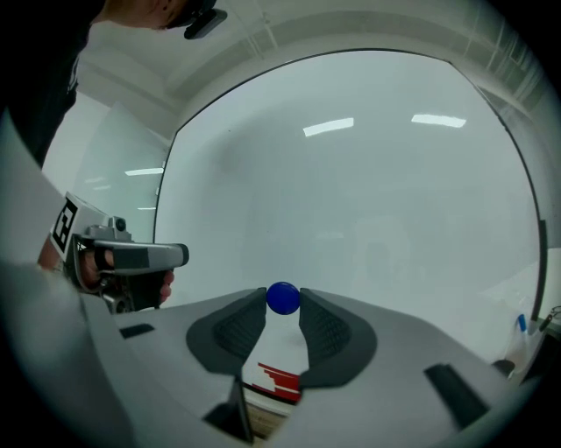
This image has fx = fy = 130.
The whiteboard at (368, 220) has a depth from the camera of 154 millimeters.
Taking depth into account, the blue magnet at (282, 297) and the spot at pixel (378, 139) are 248 millimeters apart.
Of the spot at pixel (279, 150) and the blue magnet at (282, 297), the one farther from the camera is the spot at pixel (279, 150).
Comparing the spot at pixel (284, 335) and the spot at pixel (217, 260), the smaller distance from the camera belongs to the spot at pixel (284, 335).
